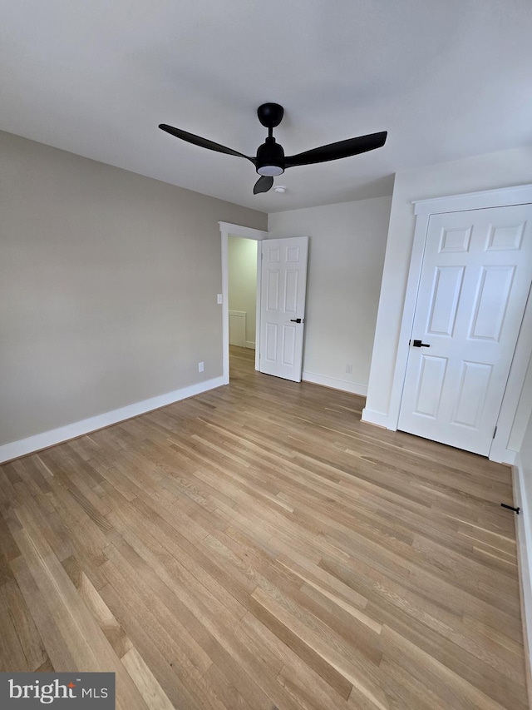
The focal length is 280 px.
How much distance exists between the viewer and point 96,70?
1392 mm

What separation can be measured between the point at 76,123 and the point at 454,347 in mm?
3306

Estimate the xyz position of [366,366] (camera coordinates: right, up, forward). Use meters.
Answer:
(1.31, -0.15, 3.67)

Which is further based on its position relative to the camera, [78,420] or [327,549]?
[78,420]

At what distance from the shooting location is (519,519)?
5.88ft

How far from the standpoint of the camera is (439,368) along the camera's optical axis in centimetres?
257

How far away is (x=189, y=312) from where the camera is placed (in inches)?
135

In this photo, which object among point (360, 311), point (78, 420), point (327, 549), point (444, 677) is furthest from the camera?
point (360, 311)

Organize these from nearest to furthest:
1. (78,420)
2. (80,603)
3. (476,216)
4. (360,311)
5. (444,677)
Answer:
(444,677) → (80,603) → (476,216) → (78,420) → (360,311)

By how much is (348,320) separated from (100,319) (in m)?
2.88

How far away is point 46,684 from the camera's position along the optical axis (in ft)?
3.42

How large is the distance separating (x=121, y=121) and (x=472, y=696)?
3.33 meters

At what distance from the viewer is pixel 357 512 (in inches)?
73.5

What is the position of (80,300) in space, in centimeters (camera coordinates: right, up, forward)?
(-165, 49, 250)

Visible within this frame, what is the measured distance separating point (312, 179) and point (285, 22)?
1657 mm

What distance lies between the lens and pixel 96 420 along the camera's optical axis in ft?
9.07

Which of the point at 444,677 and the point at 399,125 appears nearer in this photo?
the point at 444,677

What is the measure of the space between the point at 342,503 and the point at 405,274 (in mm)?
2051

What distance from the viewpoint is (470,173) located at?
2219 millimetres

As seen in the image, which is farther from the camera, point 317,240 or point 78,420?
point 317,240

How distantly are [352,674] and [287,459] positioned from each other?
1.35 m

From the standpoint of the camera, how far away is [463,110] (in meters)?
1.60

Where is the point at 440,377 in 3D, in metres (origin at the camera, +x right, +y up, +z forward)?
(1.60, -0.21, 2.58)
